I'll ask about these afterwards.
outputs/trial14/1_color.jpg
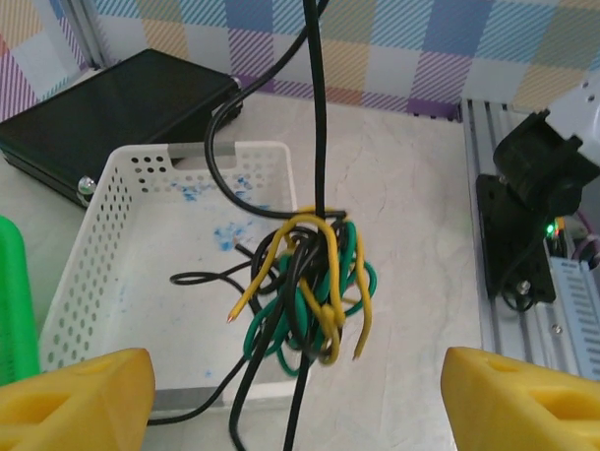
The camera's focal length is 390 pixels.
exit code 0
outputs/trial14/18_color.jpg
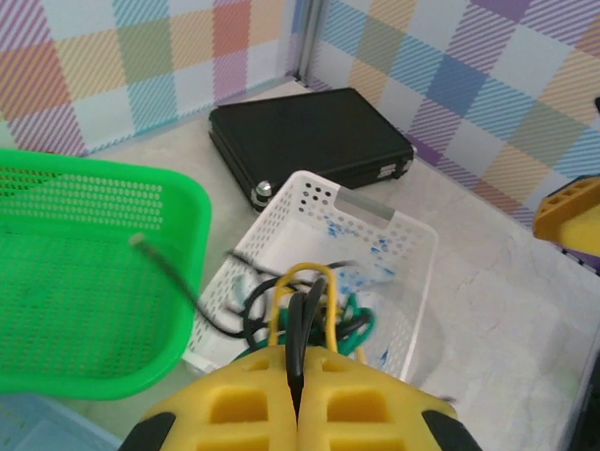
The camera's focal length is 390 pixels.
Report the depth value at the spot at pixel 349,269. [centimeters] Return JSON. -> {"result_cm": 54}
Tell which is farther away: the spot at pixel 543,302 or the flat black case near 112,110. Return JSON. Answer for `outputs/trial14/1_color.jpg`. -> {"result": "flat black case near 112,110"}
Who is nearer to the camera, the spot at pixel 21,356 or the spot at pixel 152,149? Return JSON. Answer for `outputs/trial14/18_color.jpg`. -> {"result": "spot at pixel 21,356"}
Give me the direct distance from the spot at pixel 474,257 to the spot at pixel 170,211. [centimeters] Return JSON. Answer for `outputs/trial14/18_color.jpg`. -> {"result_cm": 46}
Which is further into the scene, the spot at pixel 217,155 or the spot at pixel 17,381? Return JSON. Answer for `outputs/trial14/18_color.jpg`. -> {"result": "spot at pixel 217,155"}
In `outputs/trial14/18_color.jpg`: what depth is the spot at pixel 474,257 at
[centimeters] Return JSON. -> {"result_cm": 60}
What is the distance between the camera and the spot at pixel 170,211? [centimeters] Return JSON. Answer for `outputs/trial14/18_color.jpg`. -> {"result_cm": 48}
